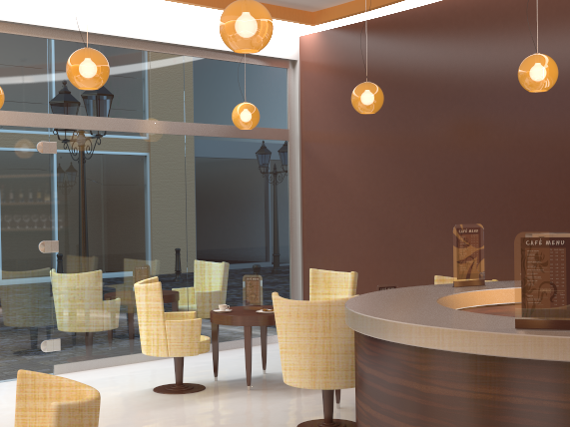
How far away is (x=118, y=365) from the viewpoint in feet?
31.0

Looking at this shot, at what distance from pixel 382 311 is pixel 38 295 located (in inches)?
209

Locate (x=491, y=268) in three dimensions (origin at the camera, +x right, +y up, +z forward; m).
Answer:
(2.04, -0.55, 8.70)

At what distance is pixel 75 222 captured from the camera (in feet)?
30.1

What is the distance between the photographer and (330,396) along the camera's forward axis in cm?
655

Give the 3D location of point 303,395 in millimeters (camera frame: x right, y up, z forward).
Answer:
(167, -1598, 7749)

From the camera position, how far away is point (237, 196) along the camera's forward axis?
10522 millimetres

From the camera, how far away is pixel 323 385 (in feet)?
20.5

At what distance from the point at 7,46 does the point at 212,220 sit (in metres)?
2.98

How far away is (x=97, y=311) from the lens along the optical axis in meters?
9.31

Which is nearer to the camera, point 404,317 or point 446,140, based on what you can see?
point 404,317

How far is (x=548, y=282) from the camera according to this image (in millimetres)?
3740

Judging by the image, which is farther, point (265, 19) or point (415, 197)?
point (415, 197)

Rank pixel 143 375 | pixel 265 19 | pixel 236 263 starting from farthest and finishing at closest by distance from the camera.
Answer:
pixel 236 263, pixel 143 375, pixel 265 19

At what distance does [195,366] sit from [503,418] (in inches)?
235

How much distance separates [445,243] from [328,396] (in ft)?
10.5

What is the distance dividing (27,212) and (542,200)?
4974 millimetres

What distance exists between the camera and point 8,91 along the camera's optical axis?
8.72 metres

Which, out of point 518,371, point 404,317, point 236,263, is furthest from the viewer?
point 236,263

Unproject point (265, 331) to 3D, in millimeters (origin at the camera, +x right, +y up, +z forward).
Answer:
(-198, -1177, 8802)

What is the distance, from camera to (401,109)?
9739 millimetres

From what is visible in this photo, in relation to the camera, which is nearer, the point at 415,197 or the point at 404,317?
the point at 404,317

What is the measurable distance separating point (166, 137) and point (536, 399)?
6.89m
